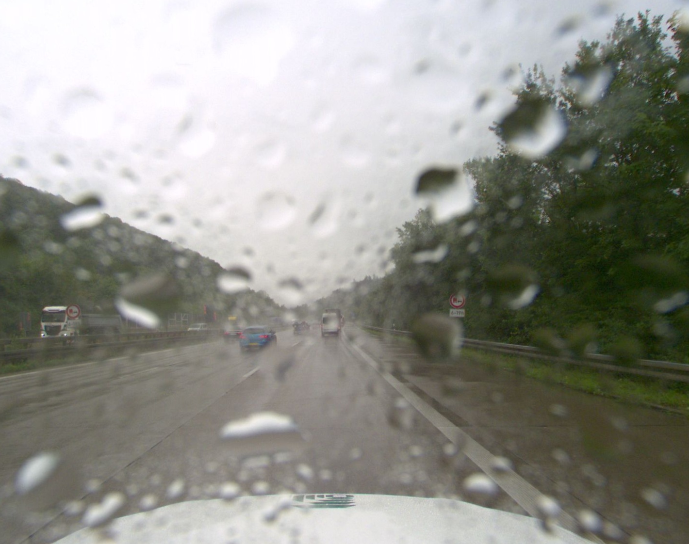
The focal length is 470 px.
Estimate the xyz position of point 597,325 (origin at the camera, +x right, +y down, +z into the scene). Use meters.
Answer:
(8.86, 1.93, 17.34)

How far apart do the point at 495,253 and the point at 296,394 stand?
2057 cm

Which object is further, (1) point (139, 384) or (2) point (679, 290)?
(2) point (679, 290)

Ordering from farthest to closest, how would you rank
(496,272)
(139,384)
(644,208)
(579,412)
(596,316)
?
(496,272)
(596,316)
(644,208)
(139,384)
(579,412)

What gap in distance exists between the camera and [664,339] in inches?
627

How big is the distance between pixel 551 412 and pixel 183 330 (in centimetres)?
4013

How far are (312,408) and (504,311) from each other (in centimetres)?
1981

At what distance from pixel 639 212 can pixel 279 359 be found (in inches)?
535

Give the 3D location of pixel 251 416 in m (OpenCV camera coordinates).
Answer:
(-1.54, 2.33, 7.41)

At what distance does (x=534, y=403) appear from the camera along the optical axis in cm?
845

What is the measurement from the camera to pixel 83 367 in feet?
73.0

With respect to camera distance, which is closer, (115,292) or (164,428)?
(164,428)

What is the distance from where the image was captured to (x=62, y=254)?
22334 millimetres

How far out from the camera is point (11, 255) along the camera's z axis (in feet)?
182

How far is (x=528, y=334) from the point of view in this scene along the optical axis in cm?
2375

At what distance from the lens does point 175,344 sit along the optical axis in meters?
33.9

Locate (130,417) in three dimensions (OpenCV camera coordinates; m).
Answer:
(-3.57, 2.37, 7.35)

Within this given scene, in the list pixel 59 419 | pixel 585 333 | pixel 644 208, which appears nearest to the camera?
pixel 644 208

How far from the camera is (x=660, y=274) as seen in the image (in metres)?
14.1

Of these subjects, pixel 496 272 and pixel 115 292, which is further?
pixel 496 272

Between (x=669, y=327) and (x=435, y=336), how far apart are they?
33.9 ft

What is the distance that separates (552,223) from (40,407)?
25390mm

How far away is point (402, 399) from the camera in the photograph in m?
9.00
